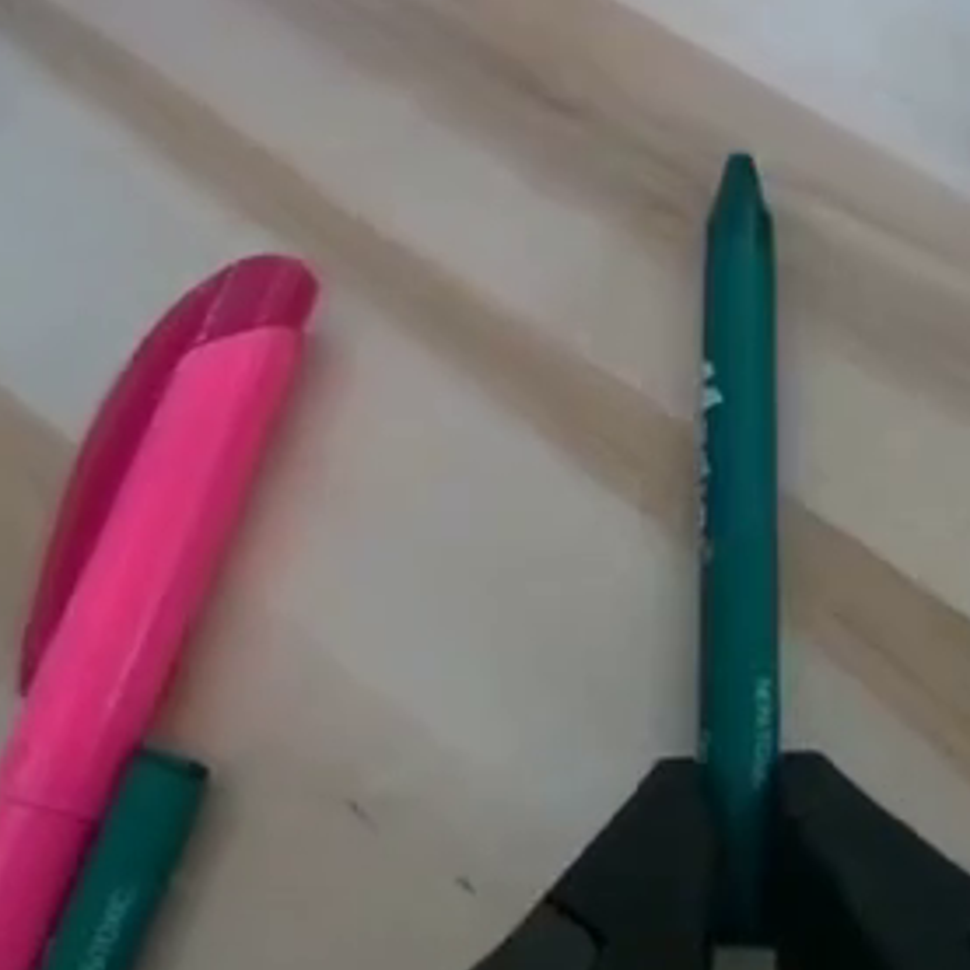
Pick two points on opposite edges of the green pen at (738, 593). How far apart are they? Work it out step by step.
Physical size ≈ 7.7 cm
Edges: (738, 155), (738, 943)
Size in the image = 943 - 155 = 788 px
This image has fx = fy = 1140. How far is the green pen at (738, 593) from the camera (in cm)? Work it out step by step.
Distance from the camera = focal length · physical size / size in the image = 1140 · 7.7 / 788 = 11.1 cm
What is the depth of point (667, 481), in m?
0.112
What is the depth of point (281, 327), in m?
0.111
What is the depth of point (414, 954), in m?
0.101
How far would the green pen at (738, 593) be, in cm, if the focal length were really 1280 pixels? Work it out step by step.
Distance from the camera = focal length · physical size / size in the image = 1280 · 7.7 / 788 = 12.5 cm
